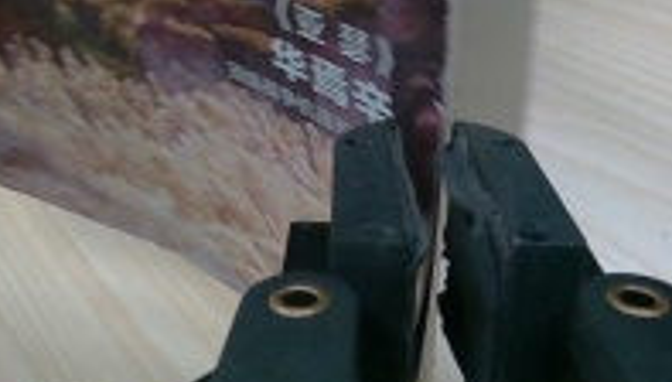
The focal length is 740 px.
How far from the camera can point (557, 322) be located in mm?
76

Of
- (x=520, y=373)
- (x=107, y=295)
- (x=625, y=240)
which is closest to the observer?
(x=520, y=373)

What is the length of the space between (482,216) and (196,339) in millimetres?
175

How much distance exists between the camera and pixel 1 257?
0.286 m

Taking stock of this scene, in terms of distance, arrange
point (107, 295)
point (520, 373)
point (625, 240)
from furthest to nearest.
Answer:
point (107, 295) > point (625, 240) > point (520, 373)

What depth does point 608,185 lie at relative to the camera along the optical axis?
243 millimetres

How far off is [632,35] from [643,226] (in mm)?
99

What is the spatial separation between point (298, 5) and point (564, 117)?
194 mm

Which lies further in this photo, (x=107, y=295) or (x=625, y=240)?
(x=107, y=295)

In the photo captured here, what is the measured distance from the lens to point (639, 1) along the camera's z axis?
30.5cm

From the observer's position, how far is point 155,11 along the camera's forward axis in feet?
0.378

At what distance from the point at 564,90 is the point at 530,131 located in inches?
1.02

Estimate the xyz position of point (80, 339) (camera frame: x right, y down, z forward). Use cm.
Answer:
(-8.4, 4.8, 25.0)

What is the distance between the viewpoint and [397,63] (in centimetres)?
9.1

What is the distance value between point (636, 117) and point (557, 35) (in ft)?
0.191

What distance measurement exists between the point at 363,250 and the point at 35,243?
243 mm

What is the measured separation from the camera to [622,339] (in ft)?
0.216

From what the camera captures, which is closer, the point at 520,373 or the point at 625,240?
the point at 520,373

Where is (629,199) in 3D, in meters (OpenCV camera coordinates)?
(0.095, 0.003, 0.237)

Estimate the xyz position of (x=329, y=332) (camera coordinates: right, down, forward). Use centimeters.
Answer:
(-0.1, 1.2, 6.5)

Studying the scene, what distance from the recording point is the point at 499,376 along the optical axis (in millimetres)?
79

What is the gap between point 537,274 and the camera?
0.245 ft
